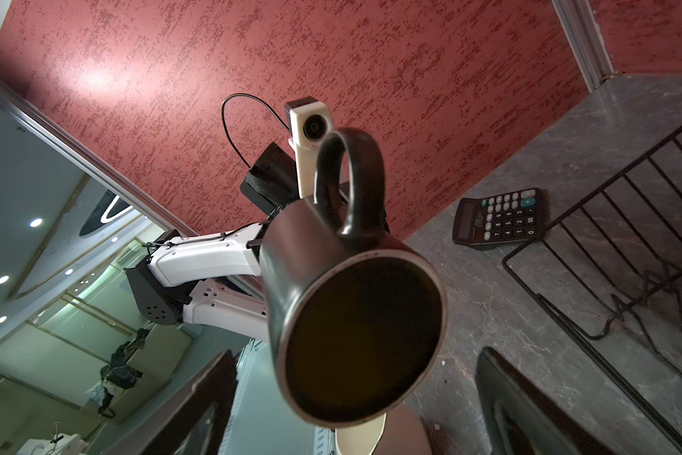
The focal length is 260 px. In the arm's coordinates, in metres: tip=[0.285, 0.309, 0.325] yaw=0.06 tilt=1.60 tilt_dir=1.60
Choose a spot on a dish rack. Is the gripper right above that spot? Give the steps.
Dish rack: at (633, 250)
Going straight down, the gripper lands at: (349, 365)
Error right in the image ≈ 0.216 m
Error up in the image ≈ 0.210 m
Image right, in the arm's axes = (cos(yaw), sin(yaw)) = (cos(0.06), sin(0.06)) = (0.998, 0.060)
Image up, in the arm's axes = (-sin(yaw), cos(yaw)) = (-0.060, 0.998)
Move = error right × image right + error up × image up = 0.216 × (0.998, 0.060) + 0.210 × (-0.060, 0.998) = (0.203, 0.223) m
Goal = tip + move = (0.285, 0.309) + (0.203, 0.223) = (0.488, 0.532) m
Distance to move = √(0.203² + 0.223²) = 0.302 m
Lined up (within 0.02 m)? 0.302 ≥ 0.02, so no
